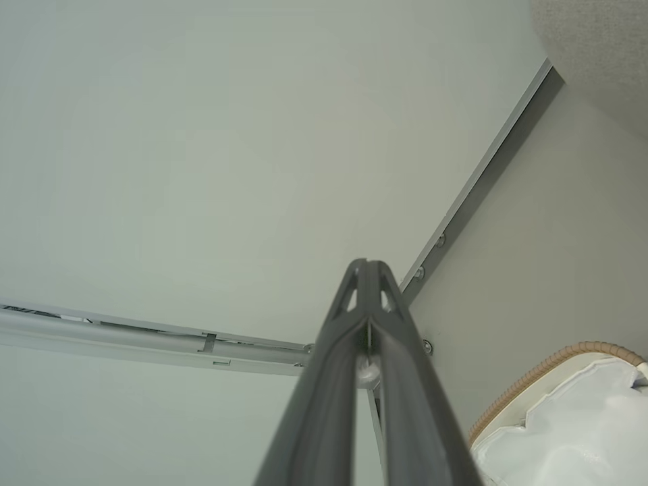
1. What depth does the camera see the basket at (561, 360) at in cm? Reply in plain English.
Estimated at 33 cm.
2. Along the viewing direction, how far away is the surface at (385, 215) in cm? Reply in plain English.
The depth is 69 cm.
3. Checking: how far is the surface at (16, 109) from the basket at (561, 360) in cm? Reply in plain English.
It comes to 81 cm.
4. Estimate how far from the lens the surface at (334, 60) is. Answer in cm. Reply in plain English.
Depth: 51 cm.
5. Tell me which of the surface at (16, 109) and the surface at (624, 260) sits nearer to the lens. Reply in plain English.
The surface at (624, 260) is in front.
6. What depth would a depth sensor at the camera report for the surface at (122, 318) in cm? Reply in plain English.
Approximately 80 cm.
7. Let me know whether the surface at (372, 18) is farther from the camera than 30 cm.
Yes
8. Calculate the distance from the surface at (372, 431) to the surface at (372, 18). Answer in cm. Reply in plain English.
I get 81 cm.
